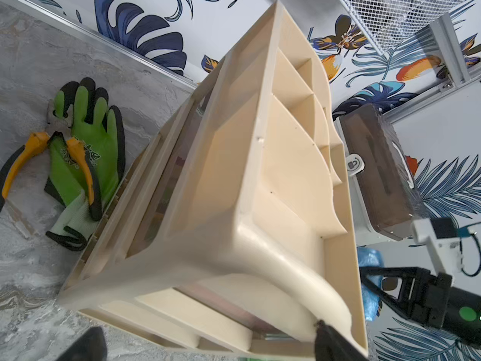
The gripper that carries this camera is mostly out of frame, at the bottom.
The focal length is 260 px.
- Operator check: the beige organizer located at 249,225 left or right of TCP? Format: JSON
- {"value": "right"}
